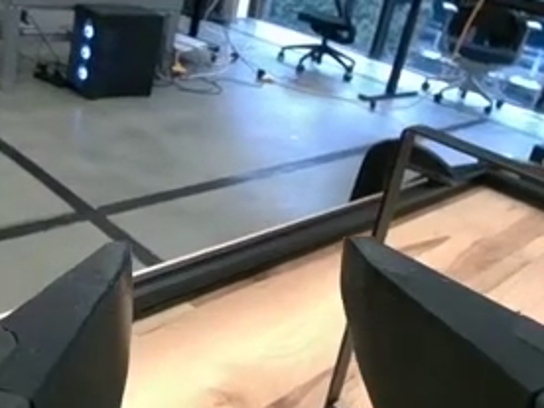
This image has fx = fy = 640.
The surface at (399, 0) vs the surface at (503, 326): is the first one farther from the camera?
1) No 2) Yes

2)

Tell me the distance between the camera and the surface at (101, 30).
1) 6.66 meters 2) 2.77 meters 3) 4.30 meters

2)

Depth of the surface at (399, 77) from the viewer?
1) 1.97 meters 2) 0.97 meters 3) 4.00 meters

3)

